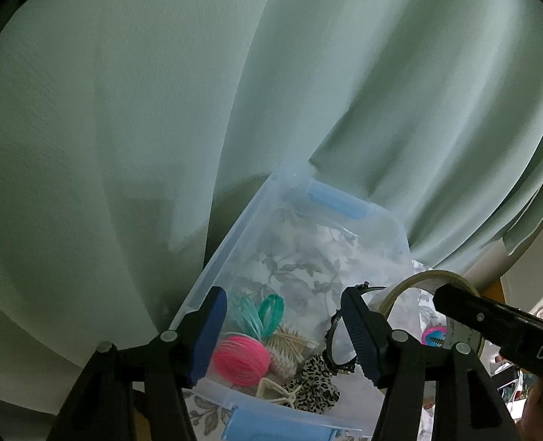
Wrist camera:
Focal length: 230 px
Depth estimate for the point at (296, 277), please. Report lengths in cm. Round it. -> Approximately 39 cm.
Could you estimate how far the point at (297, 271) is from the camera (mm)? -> About 400 mm.
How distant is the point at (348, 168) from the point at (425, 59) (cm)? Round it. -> Around 26 cm.
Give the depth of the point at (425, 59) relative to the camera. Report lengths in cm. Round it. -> About 22 cm.
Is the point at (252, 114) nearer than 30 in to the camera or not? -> yep
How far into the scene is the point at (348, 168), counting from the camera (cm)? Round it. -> The camera is 42 cm from the point at (348, 168).
